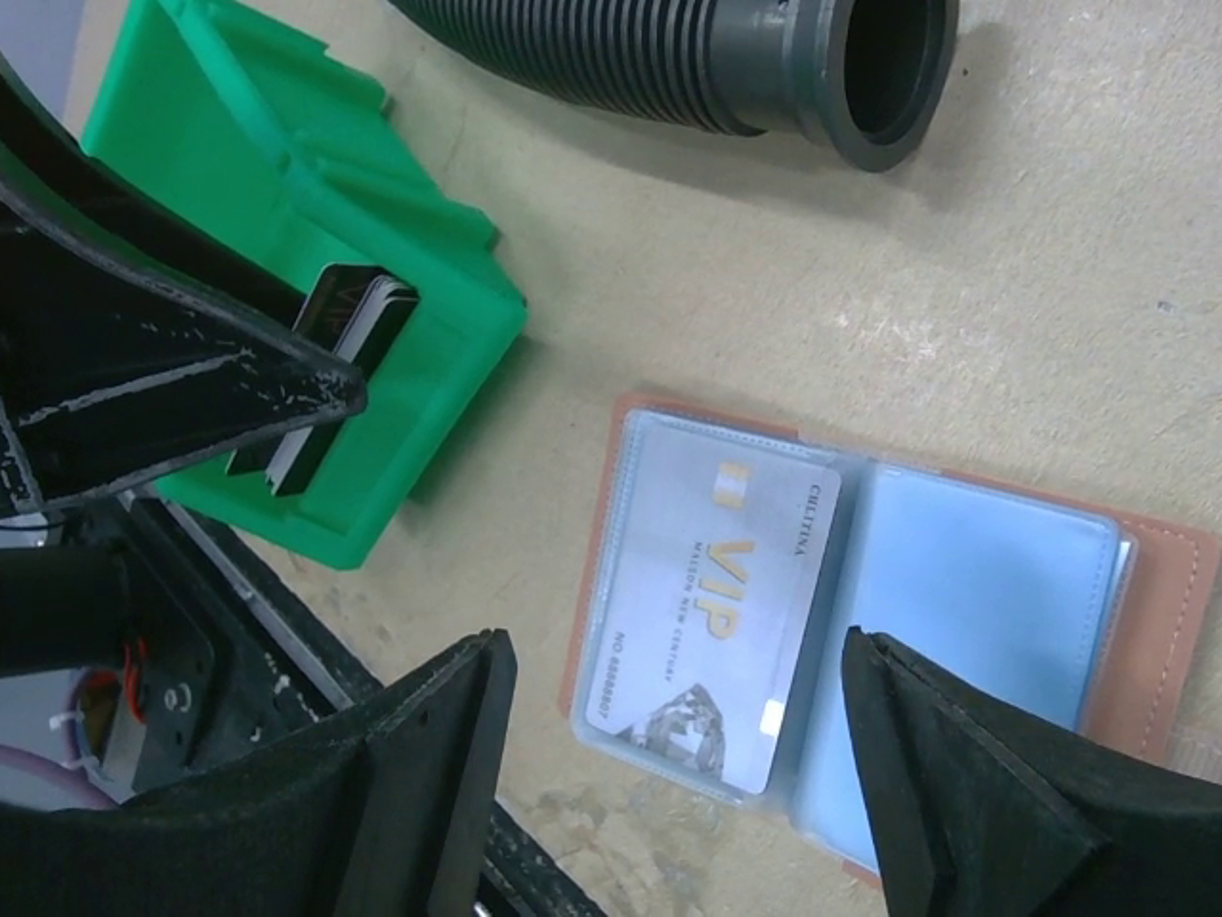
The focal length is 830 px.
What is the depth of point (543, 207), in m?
0.28
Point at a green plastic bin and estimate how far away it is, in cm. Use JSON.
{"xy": [220, 77], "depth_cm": 26.0}
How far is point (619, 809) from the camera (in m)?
0.26
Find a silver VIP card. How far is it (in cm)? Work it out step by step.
Location: (722, 495)
Edge pixels: (665, 756), (737, 432)
Span in pixels = √((737 - 665)² + (756 - 432)²) = 332 px
Real span ≈ 8.8 cm
Depth = focal length · real span / span in pixels = 830 · 8.8 / 332 = 22.0 cm
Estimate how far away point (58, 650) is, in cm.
39.2
